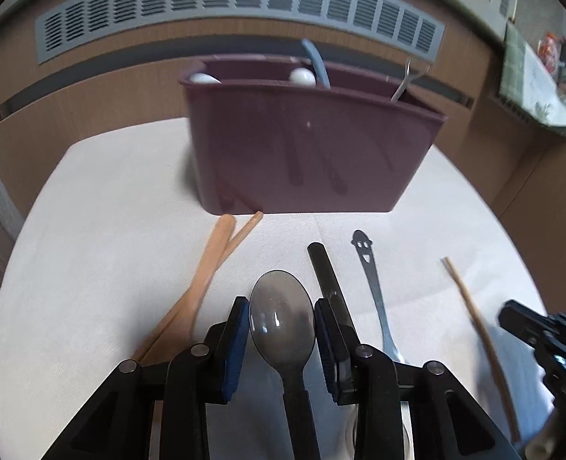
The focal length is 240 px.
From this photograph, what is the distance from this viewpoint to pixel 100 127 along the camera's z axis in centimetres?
25.4

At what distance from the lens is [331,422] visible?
0.100 m

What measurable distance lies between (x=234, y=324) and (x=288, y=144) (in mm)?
108

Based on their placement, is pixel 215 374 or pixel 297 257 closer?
pixel 215 374

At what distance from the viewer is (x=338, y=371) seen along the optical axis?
6.8cm

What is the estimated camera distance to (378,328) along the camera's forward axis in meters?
0.140

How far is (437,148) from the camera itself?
1.355 feet

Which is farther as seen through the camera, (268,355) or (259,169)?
(259,169)

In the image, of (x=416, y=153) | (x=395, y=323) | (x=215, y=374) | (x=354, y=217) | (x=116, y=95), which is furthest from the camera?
(x=116, y=95)

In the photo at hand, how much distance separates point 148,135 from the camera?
10.09 inches

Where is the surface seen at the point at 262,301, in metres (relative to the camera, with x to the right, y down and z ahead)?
(-0.010, 0.037, 0.124)

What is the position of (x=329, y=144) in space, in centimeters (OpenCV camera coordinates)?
(3.0, -5.6, 14.9)

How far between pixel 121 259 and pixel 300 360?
13.9 centimetres

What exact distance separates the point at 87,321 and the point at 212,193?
0.420ft

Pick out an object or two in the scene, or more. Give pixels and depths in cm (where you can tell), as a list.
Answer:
- maroon utensil caddy (304, 159): 15.7 cm
- long vent grille (240, 12)
- white table (102, 210): 17.3 cm
- translucent grey spoon (283, 325): 11.3 cm

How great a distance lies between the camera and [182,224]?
176mm

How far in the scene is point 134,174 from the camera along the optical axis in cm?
20.8

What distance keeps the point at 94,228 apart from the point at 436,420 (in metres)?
0.239
